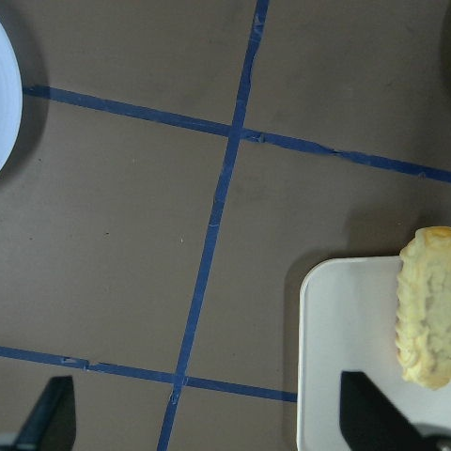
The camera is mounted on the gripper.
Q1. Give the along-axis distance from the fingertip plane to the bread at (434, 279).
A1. 20.2 cm

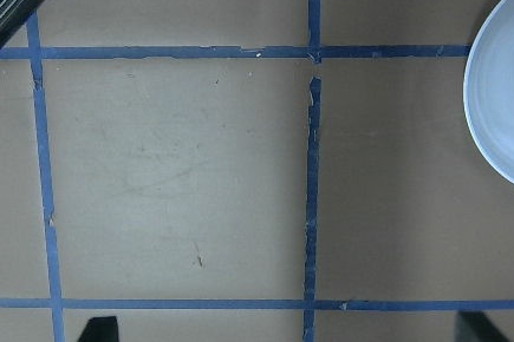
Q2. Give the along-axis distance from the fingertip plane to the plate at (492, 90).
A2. 31.7 cm

